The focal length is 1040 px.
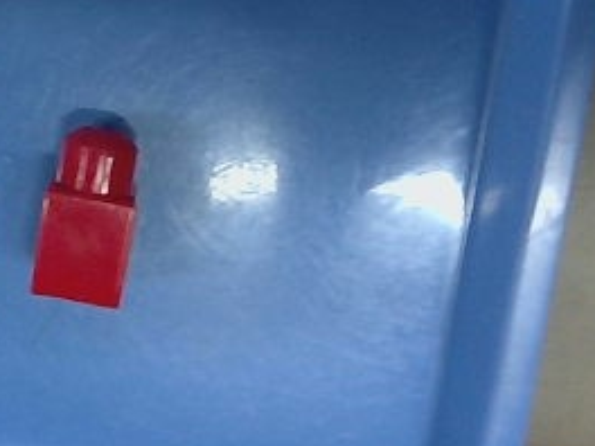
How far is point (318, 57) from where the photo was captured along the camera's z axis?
1.221ft

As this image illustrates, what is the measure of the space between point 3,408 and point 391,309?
15.0 centimetres

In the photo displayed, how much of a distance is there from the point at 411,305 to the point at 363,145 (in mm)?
64

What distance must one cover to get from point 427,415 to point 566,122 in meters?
0.124

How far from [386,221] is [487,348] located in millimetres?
57

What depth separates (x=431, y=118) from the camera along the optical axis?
384 millimetres

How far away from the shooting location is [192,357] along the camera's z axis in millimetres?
396

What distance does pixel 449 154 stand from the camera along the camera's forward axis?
1.274 ft

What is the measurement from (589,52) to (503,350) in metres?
0.108

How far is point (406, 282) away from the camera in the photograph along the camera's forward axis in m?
0.399

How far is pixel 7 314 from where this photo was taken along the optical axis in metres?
0.382

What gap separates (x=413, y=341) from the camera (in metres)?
0.405

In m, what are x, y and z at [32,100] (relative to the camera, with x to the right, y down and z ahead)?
(-0.094, -0.043, 0.363)

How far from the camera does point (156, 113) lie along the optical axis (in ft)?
1.215

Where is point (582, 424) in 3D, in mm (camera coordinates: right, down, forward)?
(106, 75, 420)

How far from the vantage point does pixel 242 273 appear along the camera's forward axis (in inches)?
15.35

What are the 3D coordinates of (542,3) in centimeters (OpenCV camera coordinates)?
(8.3, -7.5, 36.4)

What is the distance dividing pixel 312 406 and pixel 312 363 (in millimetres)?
17
